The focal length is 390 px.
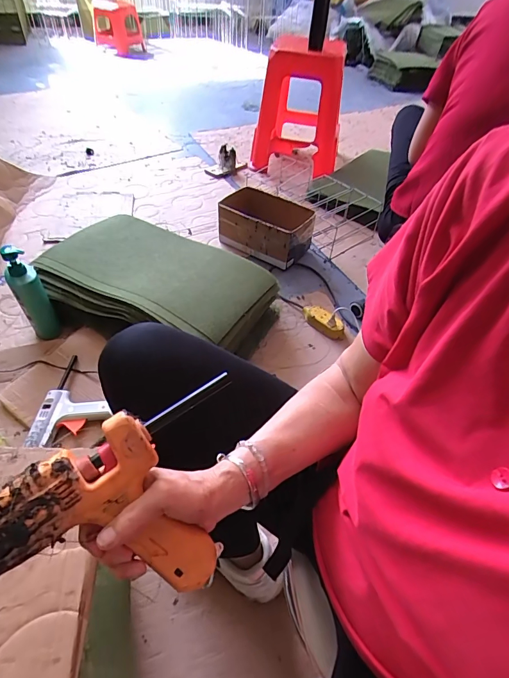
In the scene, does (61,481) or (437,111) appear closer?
(61,481)

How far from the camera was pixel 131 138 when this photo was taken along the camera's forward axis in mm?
1786

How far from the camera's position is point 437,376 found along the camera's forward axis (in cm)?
25.9

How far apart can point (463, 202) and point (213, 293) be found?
0.755 meters

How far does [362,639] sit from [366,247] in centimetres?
124.7

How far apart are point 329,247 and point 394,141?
380 millimetres

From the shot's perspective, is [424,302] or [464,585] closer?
[464,585]

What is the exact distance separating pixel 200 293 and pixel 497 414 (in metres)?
0.791

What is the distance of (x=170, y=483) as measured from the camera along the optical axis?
1.038ft

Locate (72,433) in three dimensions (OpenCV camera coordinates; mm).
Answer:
(-386, 200, 821)

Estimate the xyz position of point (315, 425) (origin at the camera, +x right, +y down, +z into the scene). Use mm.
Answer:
(64, 91, 408)

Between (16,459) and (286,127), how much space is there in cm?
194.1

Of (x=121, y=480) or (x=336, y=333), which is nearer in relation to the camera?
(x=121, y=480)

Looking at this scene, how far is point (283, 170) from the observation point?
1.603 metres

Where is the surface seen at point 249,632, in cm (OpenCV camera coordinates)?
(-0.9, 48.5, 64.0)

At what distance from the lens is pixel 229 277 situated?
3.351 feet

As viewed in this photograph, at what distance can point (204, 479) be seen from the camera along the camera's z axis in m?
0.345

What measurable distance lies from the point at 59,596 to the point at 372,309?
1.328 ft

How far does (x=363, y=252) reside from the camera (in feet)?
4.498

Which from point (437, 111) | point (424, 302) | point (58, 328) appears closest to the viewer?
point (424, 302)

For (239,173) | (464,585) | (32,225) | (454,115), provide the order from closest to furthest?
1. (464,585)
2. (454,115)
3. (32,225)
4. (239,173)

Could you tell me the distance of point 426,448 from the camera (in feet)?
0.861

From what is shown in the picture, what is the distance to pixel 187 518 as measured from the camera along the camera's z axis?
1.058 ft
